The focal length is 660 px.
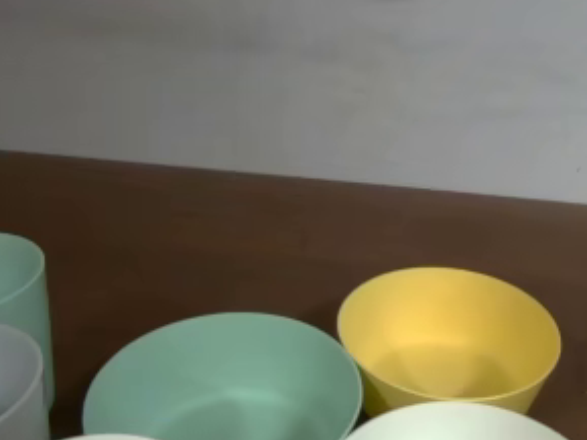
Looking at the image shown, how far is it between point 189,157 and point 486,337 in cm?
36.6

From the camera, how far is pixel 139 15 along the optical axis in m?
0.61

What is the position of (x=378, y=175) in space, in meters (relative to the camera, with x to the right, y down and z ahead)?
(0.082, -0.042, 0.622)

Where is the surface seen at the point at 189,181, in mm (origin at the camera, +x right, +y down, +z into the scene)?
(-88, -34, 628)

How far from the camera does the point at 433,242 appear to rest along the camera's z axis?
52.2 cm

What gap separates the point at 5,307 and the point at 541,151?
0.45m

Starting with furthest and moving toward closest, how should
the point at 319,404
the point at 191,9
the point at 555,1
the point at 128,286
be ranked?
1. the point at 191,9
2. the point at 555,1
3. the point at 128,286
4. the point at 319,404

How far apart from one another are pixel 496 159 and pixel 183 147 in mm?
290

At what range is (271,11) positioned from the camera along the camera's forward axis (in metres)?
0.58

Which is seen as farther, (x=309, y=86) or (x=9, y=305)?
(x=309, y=86)

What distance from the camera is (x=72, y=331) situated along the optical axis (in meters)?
0.43

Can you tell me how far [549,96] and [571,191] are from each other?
9.5cm

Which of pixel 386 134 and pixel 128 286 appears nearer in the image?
pixel 128 286

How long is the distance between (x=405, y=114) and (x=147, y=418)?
363 millimetres

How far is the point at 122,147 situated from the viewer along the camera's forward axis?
66.5cm

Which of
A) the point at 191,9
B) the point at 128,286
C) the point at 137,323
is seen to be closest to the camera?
the point at 137,323

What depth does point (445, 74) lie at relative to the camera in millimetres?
569

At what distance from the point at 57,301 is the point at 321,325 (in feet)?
0.56

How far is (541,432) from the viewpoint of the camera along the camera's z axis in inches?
10.39

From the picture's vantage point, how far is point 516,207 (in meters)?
0.58

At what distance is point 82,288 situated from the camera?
18.58 inches

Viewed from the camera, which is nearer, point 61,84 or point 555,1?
point 555,1

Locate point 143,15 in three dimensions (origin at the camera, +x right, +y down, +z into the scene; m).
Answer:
(-0.121, -0.172, 0.606)
